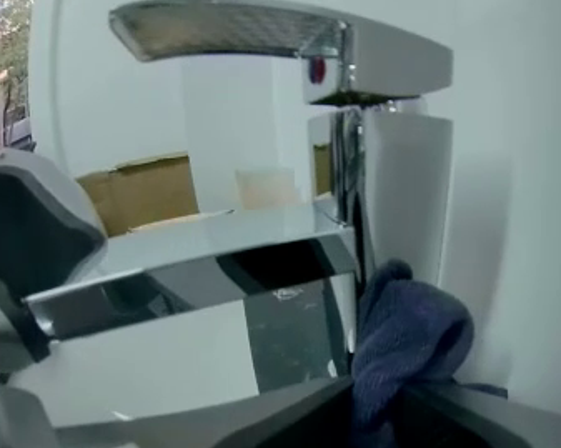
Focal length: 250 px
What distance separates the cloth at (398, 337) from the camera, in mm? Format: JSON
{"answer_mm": 67}

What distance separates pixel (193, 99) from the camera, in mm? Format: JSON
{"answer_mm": 554}

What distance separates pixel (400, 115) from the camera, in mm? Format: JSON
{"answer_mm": 62}

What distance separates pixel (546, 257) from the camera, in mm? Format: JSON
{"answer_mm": 64}

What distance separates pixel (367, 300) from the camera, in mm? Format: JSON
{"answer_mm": 76}

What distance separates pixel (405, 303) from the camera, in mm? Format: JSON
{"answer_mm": 70}

